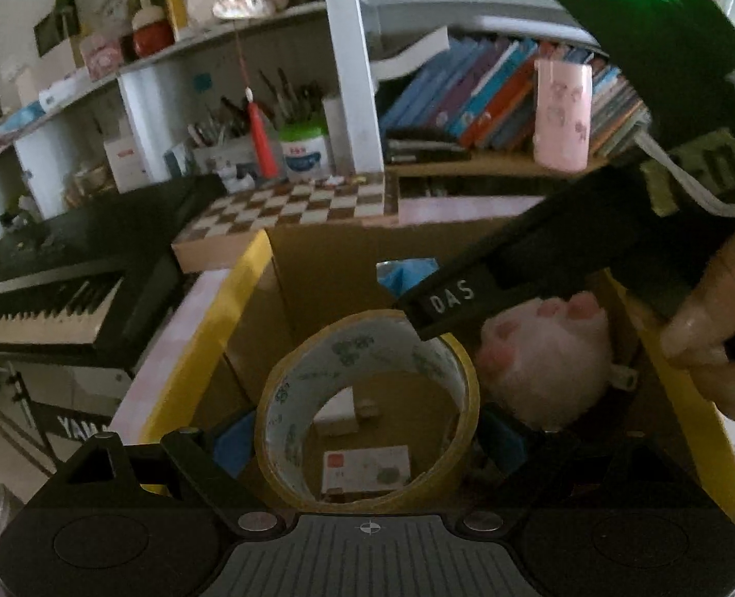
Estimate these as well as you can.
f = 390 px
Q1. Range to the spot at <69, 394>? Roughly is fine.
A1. around 32 inches

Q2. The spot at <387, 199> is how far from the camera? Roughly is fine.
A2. around 17 inches

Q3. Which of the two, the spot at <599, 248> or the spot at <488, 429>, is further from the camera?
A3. the spot at <488, 429>

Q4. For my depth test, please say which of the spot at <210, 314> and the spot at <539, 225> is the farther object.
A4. the spot at <210, 314>

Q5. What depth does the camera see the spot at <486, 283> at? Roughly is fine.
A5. around 4 inches

